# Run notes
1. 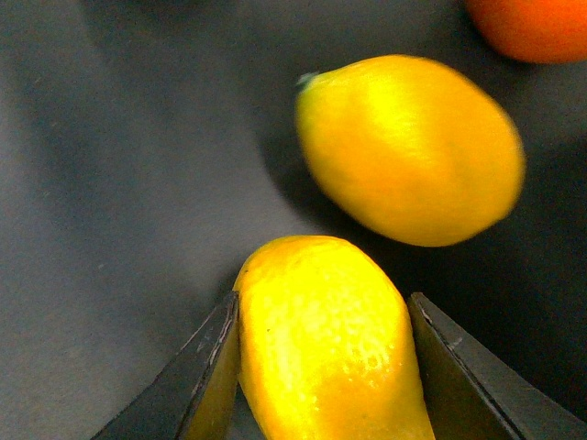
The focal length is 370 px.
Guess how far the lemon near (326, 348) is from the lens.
84 millimeters.
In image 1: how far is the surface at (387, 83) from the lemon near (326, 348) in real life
82 millimeters.
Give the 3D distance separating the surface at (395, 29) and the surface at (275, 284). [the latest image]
174 millimeters.
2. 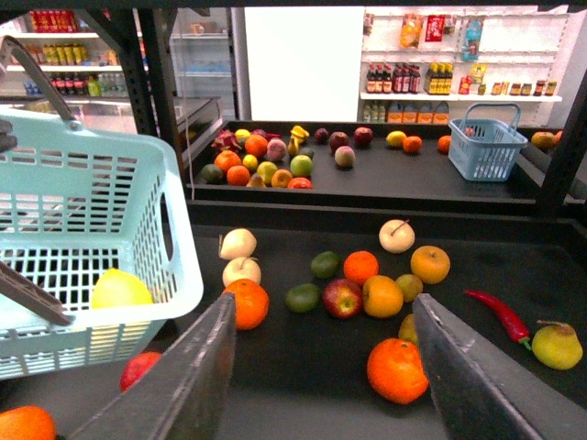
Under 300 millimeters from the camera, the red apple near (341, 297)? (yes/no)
No.
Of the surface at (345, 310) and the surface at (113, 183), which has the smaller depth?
The surface at (113, 183).
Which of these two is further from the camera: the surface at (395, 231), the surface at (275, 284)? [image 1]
The surface at (395, 231).
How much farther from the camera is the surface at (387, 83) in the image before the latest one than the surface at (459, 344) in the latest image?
37 millimeters.
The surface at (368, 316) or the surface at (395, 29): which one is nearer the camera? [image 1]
The surface at (368, 316).
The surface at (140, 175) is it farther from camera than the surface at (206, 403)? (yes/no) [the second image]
Yes.
